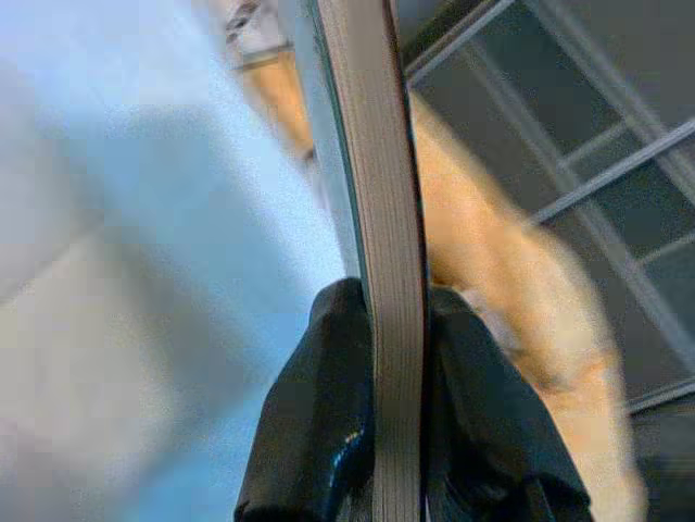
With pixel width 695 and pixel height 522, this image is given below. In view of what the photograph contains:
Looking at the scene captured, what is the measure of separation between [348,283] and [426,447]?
0.101ft

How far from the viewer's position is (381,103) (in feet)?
0.215

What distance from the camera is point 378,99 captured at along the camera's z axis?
0.214ft

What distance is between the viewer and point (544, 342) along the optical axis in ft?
1.170

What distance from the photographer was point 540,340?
0.358 m

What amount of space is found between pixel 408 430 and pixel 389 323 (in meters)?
0.018

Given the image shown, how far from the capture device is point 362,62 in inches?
2.54

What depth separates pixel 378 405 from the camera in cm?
7.1

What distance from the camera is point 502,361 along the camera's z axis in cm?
6.6

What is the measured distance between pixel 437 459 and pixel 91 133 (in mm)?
196

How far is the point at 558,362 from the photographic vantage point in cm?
35.4

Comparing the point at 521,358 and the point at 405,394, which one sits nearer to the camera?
the point at 405,394

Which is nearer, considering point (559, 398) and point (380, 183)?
point (380, 183)

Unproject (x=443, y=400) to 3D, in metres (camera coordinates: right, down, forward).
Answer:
(0.013, 0.020, 0.064)

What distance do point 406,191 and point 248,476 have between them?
0.151 feet

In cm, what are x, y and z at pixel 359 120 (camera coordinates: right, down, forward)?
(0.1, -2.1, 6.6)

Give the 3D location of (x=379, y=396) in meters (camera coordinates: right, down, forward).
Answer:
(0.004, 0.022, 0.071)

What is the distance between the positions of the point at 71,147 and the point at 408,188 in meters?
0.167

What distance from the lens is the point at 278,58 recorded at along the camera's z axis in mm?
392

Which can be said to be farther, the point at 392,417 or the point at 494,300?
the point at 494,300
